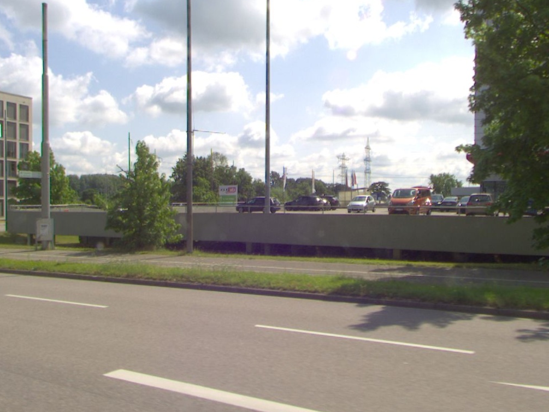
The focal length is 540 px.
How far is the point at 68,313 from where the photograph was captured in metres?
8.56

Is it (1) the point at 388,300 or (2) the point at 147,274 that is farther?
(2) the point at 147,274

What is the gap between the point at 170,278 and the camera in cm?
1234

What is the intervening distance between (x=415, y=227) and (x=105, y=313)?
14.2 metres

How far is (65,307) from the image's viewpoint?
9136mm

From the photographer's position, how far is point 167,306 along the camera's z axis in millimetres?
9361

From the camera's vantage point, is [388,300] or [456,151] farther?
[456,151]

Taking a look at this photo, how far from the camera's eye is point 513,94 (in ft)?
38.1

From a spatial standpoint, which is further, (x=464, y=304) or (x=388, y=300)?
(x=388, y=300)

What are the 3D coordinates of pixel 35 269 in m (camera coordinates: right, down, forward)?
(-6.74, 1.71, 14.96)

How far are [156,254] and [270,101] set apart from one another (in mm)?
8795

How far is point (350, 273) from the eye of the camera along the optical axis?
13.0 meters

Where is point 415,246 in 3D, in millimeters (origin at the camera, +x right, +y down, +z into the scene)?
(5278, 1481, 20247)

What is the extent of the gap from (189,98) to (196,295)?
31.8ft

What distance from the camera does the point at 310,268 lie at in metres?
14.3

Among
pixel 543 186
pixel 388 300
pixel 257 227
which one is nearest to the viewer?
pixel 388 300

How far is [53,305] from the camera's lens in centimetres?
945

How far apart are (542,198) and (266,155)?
514 inches

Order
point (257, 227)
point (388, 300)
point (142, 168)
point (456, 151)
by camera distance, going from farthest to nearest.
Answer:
point (257, 227) > point (142, 168) > point (456, 151) > point (388, 300)

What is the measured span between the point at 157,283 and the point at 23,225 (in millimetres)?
22900

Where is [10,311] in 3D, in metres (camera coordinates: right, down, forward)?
(-4.37, 1.68, 8.78)

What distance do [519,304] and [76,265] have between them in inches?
450

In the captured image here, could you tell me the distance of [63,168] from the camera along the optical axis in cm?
4970
